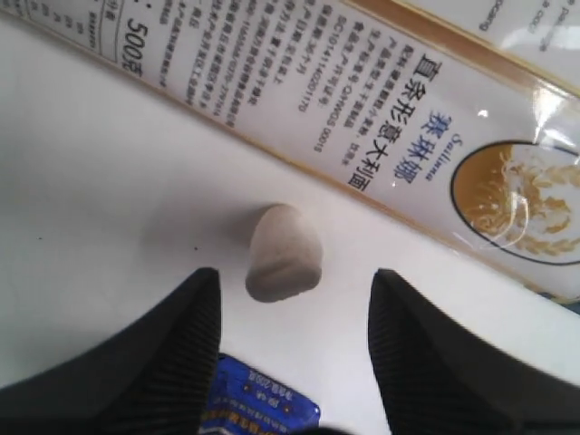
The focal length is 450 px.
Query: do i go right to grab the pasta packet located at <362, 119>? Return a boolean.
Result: true
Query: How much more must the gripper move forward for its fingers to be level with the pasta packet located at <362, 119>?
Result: approx. 15 millimetres
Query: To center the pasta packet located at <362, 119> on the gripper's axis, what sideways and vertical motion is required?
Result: 18 millimetres to the right and 52 millimetres up
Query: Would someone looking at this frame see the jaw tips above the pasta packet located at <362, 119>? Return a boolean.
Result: false
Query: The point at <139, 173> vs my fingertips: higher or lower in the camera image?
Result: higher
